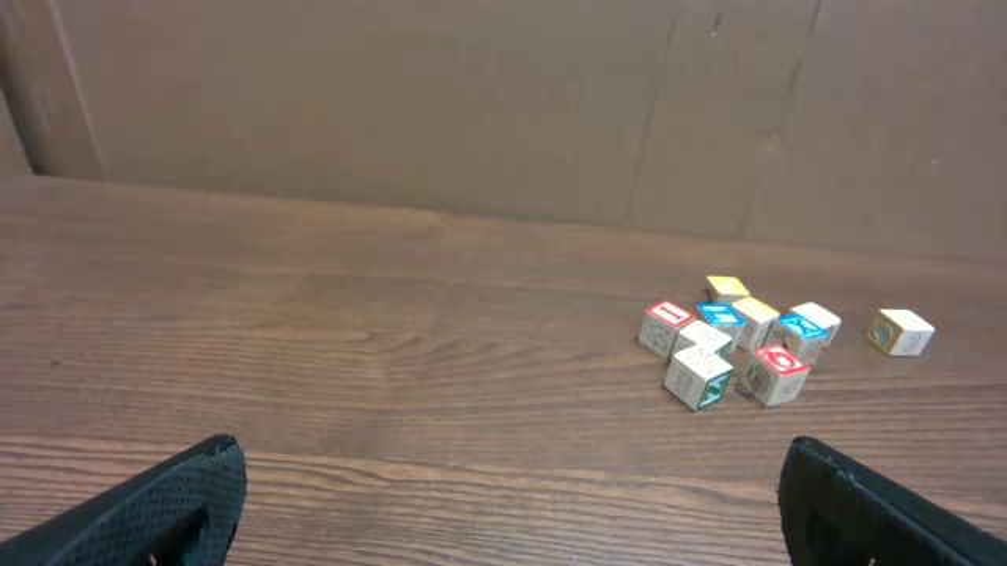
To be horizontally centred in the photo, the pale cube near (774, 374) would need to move left.
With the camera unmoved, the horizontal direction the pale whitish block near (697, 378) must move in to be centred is left.
